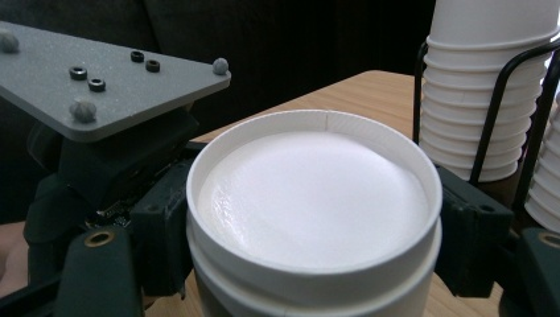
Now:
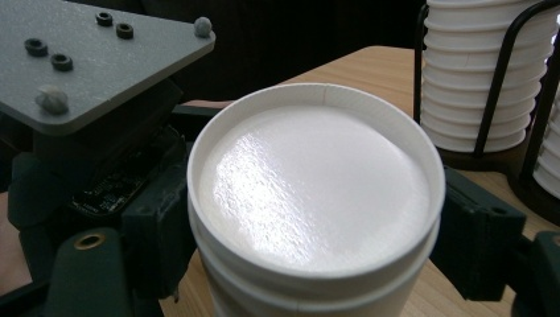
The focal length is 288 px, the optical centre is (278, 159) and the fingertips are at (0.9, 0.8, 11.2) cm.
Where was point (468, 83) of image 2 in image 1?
[464, 118]
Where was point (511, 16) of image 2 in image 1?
[504, 60]
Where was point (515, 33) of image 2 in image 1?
[507, 76]
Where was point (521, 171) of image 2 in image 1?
[513, 200]
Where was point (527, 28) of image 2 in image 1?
[518, 71]
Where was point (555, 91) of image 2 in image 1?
[543, 130]
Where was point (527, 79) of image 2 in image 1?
[518, 116]
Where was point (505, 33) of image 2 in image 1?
[498, 75]
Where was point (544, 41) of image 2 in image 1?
[533, 83]
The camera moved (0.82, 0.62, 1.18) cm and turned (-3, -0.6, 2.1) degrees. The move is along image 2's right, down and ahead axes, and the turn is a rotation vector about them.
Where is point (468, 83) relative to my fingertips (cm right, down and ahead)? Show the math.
Same point in image 1: (464, 118)
Lens distortion: small
Corrected for the turn = (464, 118) rotated by (3, 0.6, -2.1) degrees = (468, 95)
Parallax in y = 95 - 83 = 12 px
Pixels from centre = 95 - 159 = -64 px
Depth = (focal length * move down - pixels from centre * move ahead) / parallax = (288 * 0.62 - (-64) * 1.18) / 12 = (178.56 - (-75.52)) / 12 = 254.08 / 12 = 21.2 cm
Right of the camera = (x - centre x) * depth / focal length = (468 - 278) * 21.2 / 288 = 14.0 cm
Down from the camera = (y - centre y) * depth / focal length = (83 - 159) * 21.2 / 288 = -5.6 cm
From the fingertips = (right, down, depth) - fingertips = (14.0, -5.6, 21.2) - (0.9, 0.8, 11.2) = (13.1, -6.4, 10.0) cm
Would the fingertips close on that exact spot? no
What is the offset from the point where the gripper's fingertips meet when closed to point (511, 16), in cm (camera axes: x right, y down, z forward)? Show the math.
Same point in image 1: (504, 60)
Lens distortion: small
Corrected for the turn = (504, 60) rotated by (3, 0.6, -2.1) degrees = (509, 33)
Parallax in y = 33 - 16 = 17 px
Pixels from centre = 33 - 159 = -126 px
Depth = (focal length * move down - pixels from centre * move ahead) / parallax = (288 * 0.62 - (-126) * 1.18) / 17 = (178.56 - (-148.68)) / 17 = 327.24 / 17 = 19.2 cm
Right of the camera: about 15.7 cm
Down from the camera: about -9.6 cm
From the fingertips = (right, down, depth) - fingertips = (15.7, -9.6, 19.2) - (0.9, 0.8, 11.2) = (14.8, -10.4, 8.0) cm
Would the fingertips close on that exact spot? no
